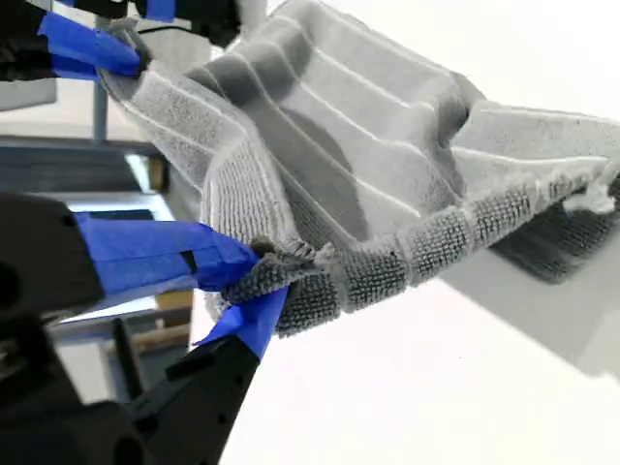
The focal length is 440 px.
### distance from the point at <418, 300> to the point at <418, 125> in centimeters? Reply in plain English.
About 12 cm apart.

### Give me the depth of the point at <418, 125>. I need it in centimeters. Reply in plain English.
Close to 23 cm.

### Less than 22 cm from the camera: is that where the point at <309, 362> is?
nope

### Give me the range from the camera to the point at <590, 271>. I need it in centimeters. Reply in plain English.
20 cm from the camera.

